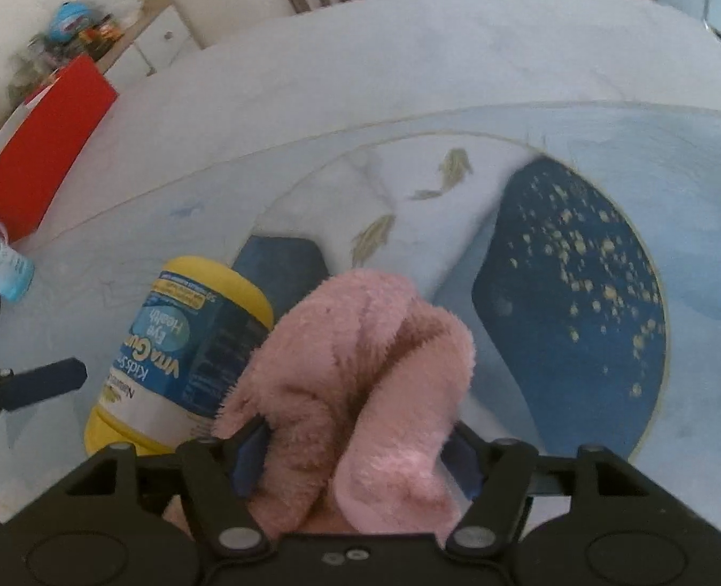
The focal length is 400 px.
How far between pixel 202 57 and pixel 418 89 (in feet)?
1.20

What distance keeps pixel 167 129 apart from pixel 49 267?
0.20 meters

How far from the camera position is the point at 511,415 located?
0.16 metres

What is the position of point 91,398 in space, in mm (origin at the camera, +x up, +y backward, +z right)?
(-70, -228, -192)

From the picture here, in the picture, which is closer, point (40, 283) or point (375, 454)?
point (375, 454)

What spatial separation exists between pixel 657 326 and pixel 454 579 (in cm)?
17.5

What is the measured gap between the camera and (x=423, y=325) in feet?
0.46

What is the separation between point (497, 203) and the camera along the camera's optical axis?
213mm

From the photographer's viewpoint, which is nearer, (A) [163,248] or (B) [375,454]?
(B) [375,454]

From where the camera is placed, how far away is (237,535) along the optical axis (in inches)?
2.06

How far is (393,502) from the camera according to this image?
96mm

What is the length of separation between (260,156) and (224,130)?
0.246 feet

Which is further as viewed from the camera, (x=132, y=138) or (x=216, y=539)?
(x=132, y=138)

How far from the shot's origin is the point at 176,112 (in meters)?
0.39

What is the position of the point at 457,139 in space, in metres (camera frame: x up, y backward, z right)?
(0.103, -0.246, 0.063)

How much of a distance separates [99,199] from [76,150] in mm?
194

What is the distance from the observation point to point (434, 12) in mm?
357

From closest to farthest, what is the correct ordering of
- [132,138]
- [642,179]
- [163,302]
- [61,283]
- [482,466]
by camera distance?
[482,466] < [163,302] < [642,179] < [61,283] < [132,138]

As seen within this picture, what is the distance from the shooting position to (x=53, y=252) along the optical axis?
33.9cm

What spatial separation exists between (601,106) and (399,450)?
11.05 inches

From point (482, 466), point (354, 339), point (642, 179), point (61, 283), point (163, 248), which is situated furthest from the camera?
point (61, 283)

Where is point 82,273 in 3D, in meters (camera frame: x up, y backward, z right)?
(0.024, -0.299, -0.253)

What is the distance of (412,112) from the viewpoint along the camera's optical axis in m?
0.27
